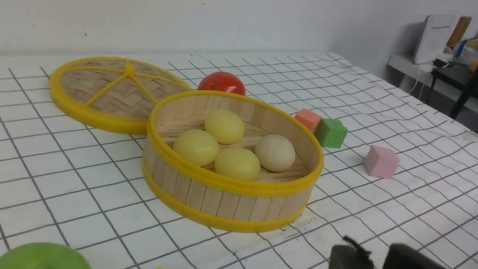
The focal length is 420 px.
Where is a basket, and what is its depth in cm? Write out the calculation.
Pixel: (231, 204)
Edge pixels: (146, 141), (314, 183)
Size in pixels = √((314 - 146)² + (183 - 141)²) = 173 px
True size ≈ 19.5 cm
Distance from the camera = focal length · true size / size in pixels = 420 · 19.5 / 173 = 47.3 cm
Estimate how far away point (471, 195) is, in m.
0.66
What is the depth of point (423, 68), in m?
1.37
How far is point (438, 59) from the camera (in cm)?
143.7
